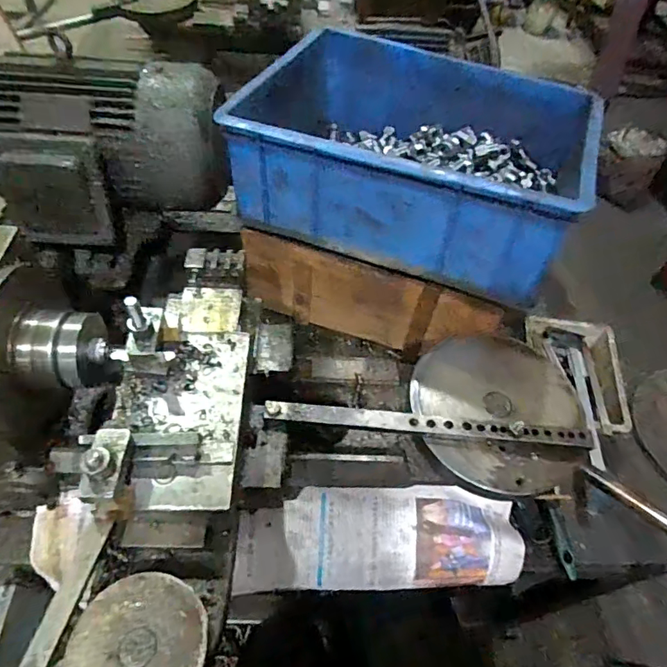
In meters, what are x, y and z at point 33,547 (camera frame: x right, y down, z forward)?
(-0.332, 0.237, 0.555)

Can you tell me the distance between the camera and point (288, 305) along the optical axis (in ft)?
2.396

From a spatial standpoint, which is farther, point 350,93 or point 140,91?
point 350,93

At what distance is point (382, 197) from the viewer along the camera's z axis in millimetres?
531

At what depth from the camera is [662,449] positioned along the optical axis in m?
1.678

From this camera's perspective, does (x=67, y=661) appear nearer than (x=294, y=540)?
Yes

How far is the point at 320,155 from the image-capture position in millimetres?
522

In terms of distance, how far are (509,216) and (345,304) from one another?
0.271m

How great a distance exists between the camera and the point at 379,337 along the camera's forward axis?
72.3cm

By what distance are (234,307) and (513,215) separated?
1.032 ft

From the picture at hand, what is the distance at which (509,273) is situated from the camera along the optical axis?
0.534 metres

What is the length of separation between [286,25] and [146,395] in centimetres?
92.3

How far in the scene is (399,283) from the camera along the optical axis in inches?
24.52

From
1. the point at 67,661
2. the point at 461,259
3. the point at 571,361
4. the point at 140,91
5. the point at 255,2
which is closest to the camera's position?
the point at 67,661

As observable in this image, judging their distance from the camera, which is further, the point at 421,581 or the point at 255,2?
the point at 255,2

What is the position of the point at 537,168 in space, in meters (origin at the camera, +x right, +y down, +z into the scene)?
(0.288, -0.232, 0.695)

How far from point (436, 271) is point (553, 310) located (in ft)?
1.081

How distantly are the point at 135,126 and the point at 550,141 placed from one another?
0.552 m

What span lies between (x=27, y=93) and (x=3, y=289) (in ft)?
1.073

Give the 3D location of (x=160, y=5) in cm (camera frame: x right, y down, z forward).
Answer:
(-39.4, -75.0, 113.4)

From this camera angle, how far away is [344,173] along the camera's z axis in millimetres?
525

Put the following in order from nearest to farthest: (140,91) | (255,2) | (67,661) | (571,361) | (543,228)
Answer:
(67,661) → (543,228) → (140,91) → (571,361) → (255,2)

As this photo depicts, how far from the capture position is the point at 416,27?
88.8 cm
